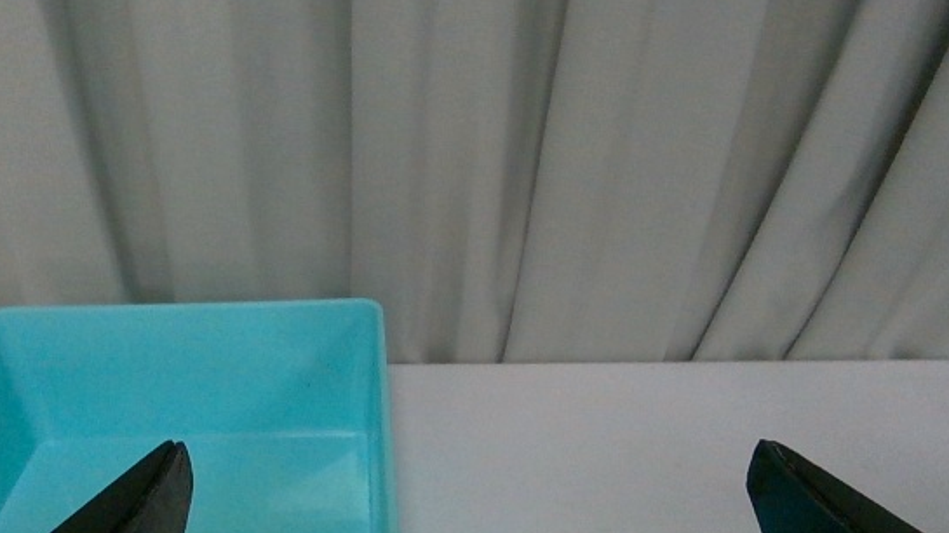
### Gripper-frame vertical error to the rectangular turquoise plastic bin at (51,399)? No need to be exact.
Go 209 mm down.

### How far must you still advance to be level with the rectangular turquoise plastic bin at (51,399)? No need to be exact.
The rectangular turquoise plastic bin at (51,399): 277 mm.

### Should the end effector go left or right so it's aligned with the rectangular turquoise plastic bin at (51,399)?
Easy: left.

